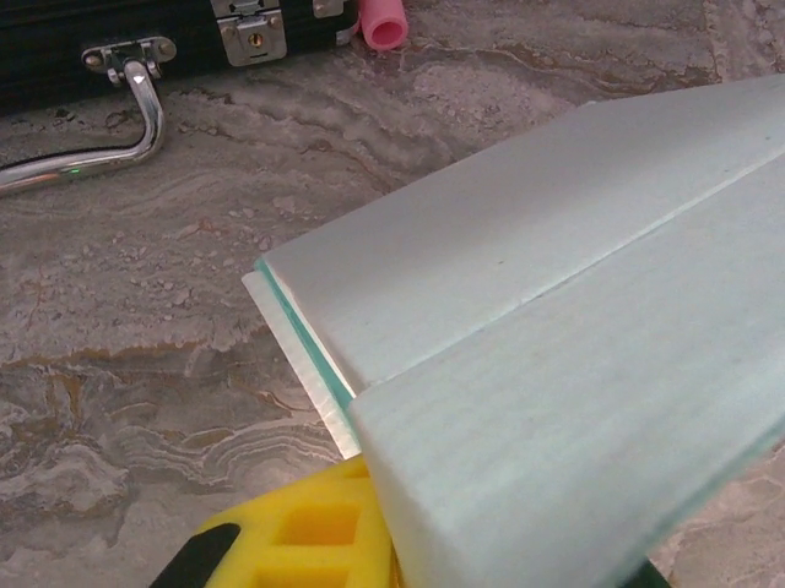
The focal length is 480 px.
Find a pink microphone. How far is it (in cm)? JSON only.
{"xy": [383, 17], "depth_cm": 22.5}
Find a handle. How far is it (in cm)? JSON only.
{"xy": [44, 170], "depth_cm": 19.4}
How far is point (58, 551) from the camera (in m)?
0.154
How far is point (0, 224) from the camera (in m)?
0.194
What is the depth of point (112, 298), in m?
0.186
